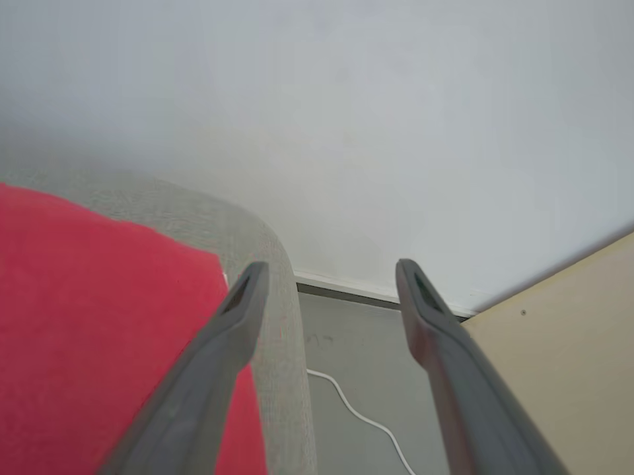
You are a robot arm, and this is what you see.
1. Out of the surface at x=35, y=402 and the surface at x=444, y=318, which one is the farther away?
The surface at x=35, y=402.
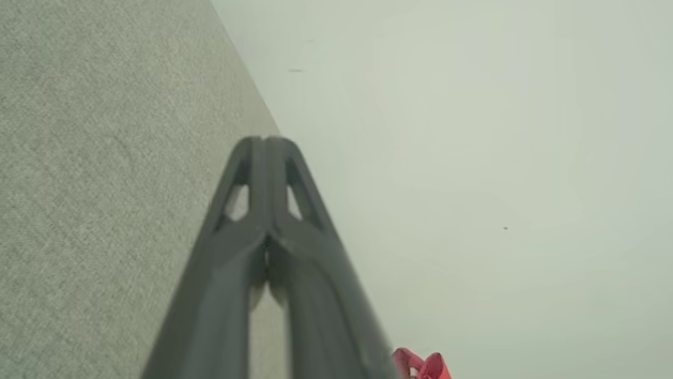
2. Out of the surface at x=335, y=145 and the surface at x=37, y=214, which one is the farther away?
The surface at x=335, y=145.
